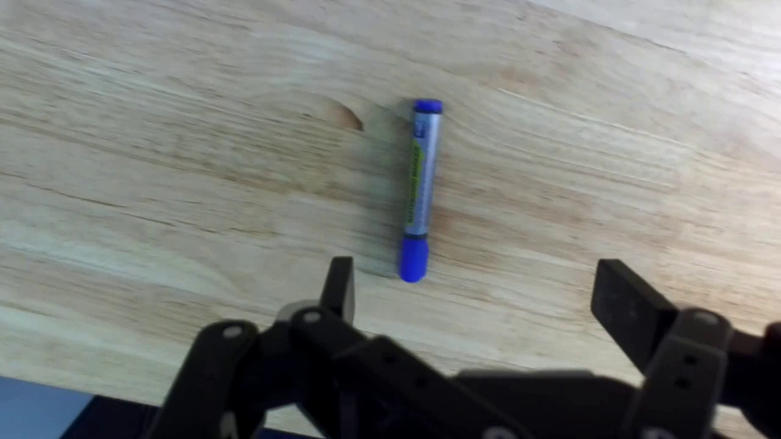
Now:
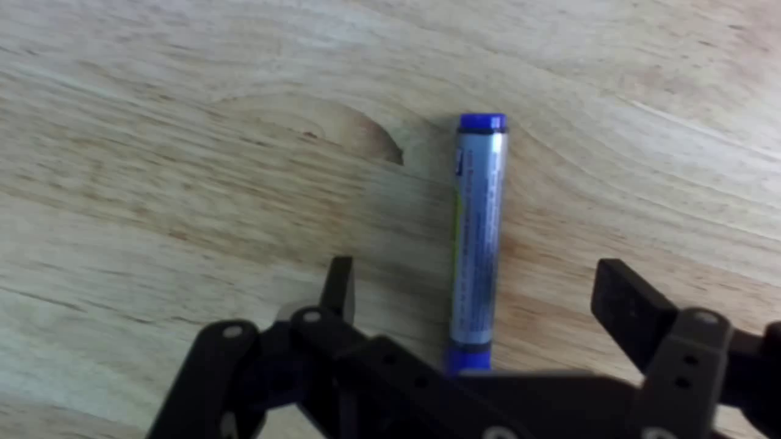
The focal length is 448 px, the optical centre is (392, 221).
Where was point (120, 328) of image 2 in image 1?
[199, 236]
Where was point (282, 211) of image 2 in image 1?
[293, 161]
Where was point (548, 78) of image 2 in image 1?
[447, 76]
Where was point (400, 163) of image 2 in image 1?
[361, 130]
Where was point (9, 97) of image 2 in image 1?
[124, 99]
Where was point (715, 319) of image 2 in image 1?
on the gripper
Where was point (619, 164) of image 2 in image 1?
[493, 126]
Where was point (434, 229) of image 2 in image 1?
[385, 169]
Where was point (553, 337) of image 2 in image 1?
[460, 232]
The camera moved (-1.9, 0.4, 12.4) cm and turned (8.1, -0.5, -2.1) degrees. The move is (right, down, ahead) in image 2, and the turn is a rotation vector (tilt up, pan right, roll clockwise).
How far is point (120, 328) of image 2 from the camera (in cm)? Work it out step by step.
Match in image 1: (199, 236)
Lens distortion: small
Without the rotation = (199, 236) rotated by (-8.1, 0.5, 2.1) degrees = (199, 293)
Parallax in x = 199 - 120 = 79 px
Pixels from centre = 199 - 392 = -193 px
Depth = (focal length * move right - pixels from centre * move ahead) / parallax = (448 * (-1.9) - (-193) * 12.4) / 79 = (-851.2 - (-2393.2)) / 79 = 1542 / 79 = 19.5 cm
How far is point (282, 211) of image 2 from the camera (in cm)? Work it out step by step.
Match in image 1: (293, 161)
Lens distortion: small
Without the rotation = (293, 161) rotated by (-8.1, 0.5, 2.1) degrees = (299, 221)
Parallax in x = 299 - 282 = 17 px
Pixels from centre = 299 - 392 = -93 px
Depth = (focal length * move right - pixels from centre * move ahead) / parallax = (448 * (-1.9) - (-93) * 12.4) / 17 = (-851.2 - (-1153.2)) / 17 = 302 / 17 = 17.8 cm
